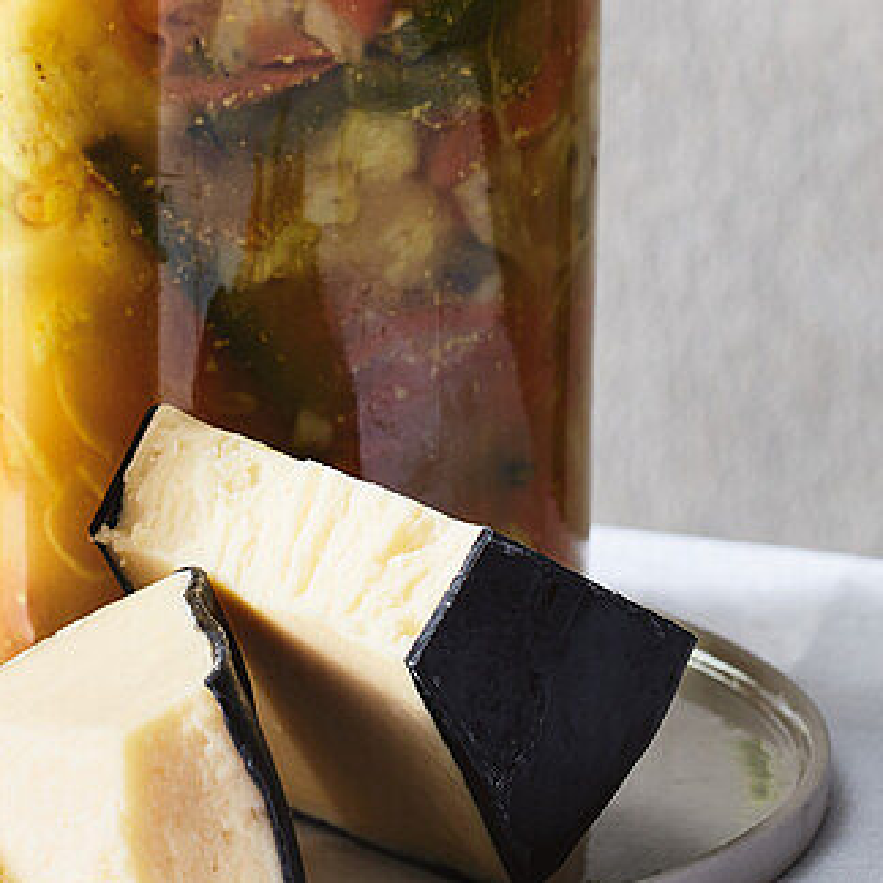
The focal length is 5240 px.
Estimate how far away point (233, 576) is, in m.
0.787
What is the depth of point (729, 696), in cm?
88.4
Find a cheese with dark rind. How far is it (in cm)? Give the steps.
Location: (404, 655)
Edges: (124, 461), (614, 791)
Size in the image = √((614 - 124)² + (791 - 461)²) = 591 px
Actual size ≈ 8.7 cm
Distance from the camera = focal length × actual size / size in the image = 5240 × 8.7 / 591 = 77.1 cm
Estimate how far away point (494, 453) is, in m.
0.838
